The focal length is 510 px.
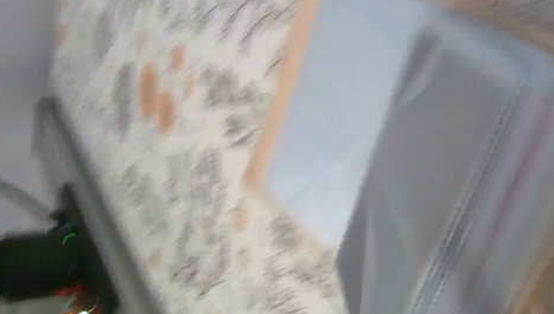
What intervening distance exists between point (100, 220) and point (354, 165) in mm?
357

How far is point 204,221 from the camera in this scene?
0.297 meters

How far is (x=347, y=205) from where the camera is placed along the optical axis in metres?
0.185

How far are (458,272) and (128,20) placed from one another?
1.233ft

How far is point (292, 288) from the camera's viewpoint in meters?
0.219

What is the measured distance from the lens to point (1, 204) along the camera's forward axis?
2.561ft

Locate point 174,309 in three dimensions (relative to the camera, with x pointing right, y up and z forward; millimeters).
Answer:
(-64, -98, 336)

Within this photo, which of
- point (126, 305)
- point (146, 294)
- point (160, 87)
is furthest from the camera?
point (126, 305)

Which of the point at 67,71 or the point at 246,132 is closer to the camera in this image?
the point at 246,132

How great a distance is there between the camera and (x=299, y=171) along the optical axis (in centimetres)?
21.3

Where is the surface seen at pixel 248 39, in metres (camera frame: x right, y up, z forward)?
(-0.013, 0.057, 0.253)

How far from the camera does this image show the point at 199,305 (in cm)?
30.3

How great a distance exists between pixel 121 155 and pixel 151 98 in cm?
7.9

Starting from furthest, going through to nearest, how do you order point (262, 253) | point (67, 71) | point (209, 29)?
point (67, 71)
point (209, 29)
point (262, 253)

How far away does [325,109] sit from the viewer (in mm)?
196

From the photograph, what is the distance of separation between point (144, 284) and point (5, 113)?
45.2 centimetres

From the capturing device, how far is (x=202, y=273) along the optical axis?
0.299 m

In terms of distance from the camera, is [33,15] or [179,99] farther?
[33,15]

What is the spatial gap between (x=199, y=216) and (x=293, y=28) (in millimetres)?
133

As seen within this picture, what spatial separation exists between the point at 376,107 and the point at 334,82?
2.6cm

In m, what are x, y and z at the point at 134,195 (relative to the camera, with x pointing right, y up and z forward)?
(-0.105, -0.030, 0.405)

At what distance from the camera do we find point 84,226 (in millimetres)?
509

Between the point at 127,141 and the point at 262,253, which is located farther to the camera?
the point at 127,141
